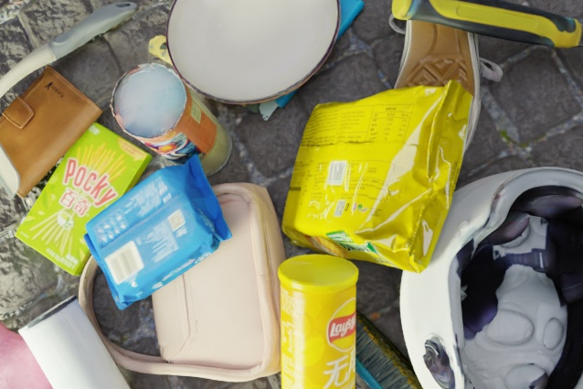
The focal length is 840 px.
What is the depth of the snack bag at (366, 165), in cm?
77.2
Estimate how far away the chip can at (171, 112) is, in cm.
82.5
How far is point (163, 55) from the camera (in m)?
0.930
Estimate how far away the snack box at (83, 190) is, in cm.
93.3
